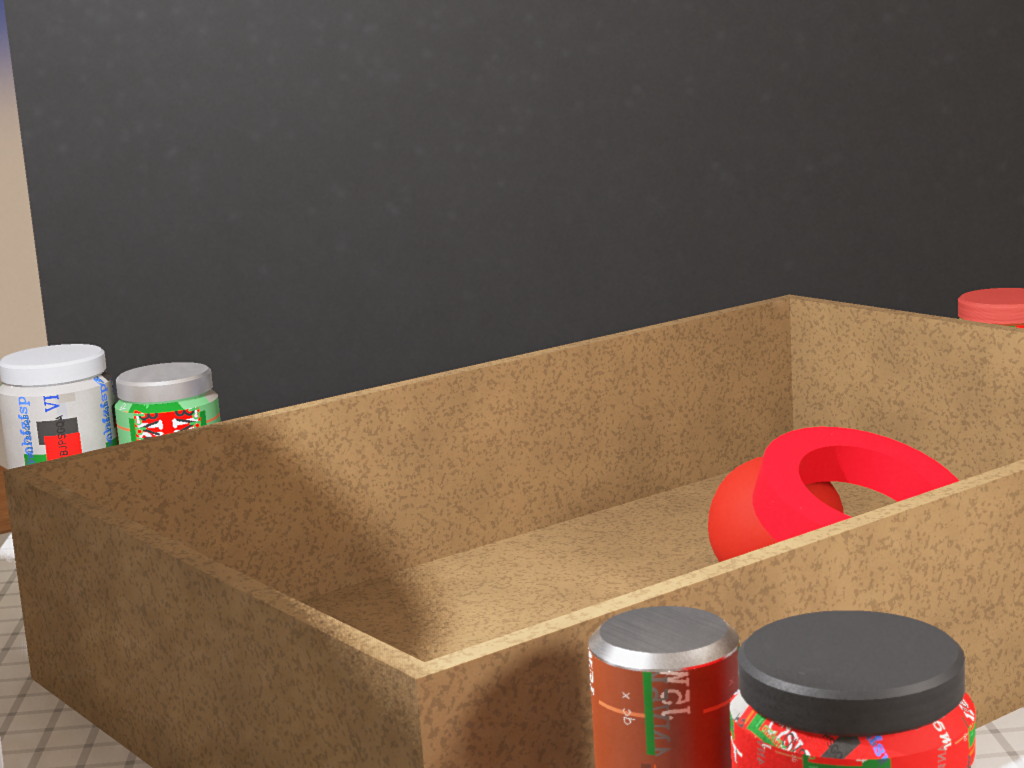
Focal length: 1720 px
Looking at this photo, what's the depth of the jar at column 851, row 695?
52 cm

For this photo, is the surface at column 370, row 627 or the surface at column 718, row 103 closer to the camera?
the surface at column 370, row 627

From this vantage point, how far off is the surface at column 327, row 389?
147 cm

